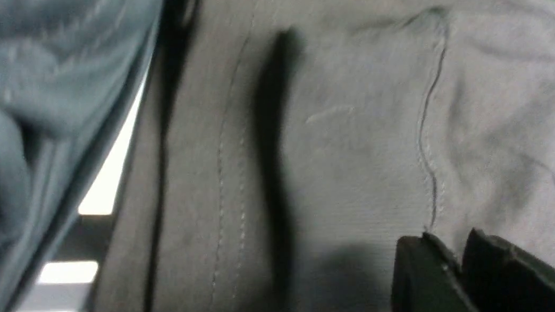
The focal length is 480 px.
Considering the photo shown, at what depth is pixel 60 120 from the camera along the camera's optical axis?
8.5 centimetres

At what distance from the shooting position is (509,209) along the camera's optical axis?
19.1 centimetres

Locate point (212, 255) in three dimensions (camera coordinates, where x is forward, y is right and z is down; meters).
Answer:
(0.129, -0.018, 0.027)

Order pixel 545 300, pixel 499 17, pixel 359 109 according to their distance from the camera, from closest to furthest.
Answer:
pixel 545 300 < pixel 359 109 < pixel 499 17

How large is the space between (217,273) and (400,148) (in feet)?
0.261

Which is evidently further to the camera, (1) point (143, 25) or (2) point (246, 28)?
(2) point (246, 28)

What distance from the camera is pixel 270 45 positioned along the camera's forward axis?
0.471 feet

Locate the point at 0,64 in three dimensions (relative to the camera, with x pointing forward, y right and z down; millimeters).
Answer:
(78, -45, -15)

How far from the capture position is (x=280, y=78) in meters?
0.144

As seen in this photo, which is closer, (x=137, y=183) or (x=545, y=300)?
(x=545, y=300)

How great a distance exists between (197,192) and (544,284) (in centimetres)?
8.3

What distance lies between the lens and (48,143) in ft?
0.294

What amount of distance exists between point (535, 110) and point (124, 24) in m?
0.184

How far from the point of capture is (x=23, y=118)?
8.0 centimetres

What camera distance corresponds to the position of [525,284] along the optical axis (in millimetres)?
95

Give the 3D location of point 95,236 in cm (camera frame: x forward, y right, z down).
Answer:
(11.6, -4.4, 2.0)

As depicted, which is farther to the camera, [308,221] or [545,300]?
[308,221]

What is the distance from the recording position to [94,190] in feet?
0.383

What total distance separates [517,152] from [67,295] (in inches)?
6.91

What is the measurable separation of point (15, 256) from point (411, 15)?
6.03 inches

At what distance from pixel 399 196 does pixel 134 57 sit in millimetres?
98

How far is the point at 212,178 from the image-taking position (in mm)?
133

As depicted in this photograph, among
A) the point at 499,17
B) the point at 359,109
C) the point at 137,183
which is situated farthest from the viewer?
the point at 499,17
